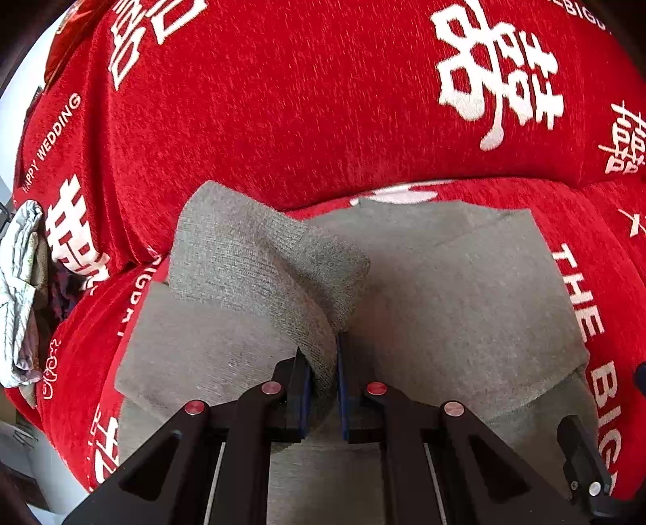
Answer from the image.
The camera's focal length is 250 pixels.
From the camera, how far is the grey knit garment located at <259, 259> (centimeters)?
approximately 10.5 centimeters
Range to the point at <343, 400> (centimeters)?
approximately 7.3 centimeters
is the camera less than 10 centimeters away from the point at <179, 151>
no
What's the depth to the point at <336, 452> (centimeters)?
approximately 12.1 centimeters
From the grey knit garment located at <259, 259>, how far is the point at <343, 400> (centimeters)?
approximately 6.7 centimeters
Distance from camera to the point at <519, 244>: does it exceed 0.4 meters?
no
